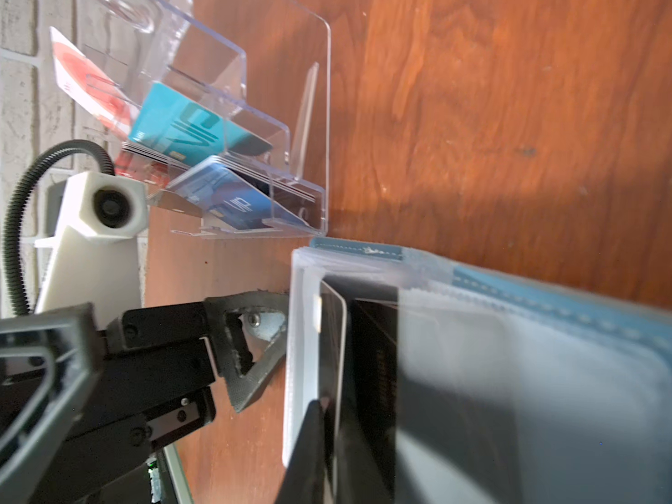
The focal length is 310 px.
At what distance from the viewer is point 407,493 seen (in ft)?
0.274

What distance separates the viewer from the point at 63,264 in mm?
154

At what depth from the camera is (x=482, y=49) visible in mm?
97

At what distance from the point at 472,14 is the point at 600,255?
8.0 centimetres

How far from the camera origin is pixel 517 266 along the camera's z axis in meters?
0.090

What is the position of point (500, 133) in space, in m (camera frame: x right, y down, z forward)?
(0.050, -0.034, 0.093)

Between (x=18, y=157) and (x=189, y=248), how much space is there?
395 millimetres

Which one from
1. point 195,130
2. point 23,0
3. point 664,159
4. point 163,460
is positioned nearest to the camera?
point 664,159

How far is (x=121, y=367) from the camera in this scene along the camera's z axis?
0.151 m

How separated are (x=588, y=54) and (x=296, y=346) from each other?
13.1cm

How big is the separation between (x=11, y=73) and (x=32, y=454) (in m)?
0.644

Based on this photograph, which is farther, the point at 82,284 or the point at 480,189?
the point at 82,284

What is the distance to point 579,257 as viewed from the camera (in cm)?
8.0

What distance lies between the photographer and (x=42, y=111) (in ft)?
1.587

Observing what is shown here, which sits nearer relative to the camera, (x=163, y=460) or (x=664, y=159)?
(x=664, y=159)

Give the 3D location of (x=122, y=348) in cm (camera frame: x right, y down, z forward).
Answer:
(-10.5, 4.5, 15.1)

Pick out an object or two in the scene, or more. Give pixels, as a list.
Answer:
- card holder (573, 306)

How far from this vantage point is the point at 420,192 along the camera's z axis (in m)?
0.115
